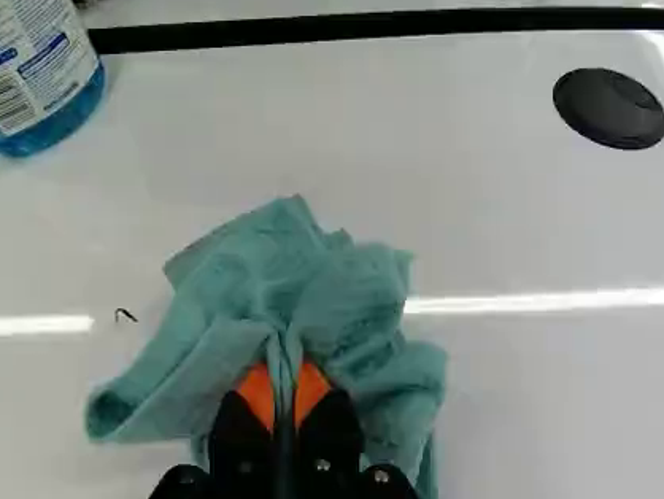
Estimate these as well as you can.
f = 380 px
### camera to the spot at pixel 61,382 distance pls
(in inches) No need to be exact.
Roughly 7 in from the viewpoint.

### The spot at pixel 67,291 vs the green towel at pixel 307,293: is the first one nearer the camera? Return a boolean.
false

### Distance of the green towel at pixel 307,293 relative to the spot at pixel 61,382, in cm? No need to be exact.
Around 16 cm.

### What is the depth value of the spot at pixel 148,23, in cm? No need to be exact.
The camera is 35 cm from the spot at pixel 148,23.

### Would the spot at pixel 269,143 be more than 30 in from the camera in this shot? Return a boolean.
false

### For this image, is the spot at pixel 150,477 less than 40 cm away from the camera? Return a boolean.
true

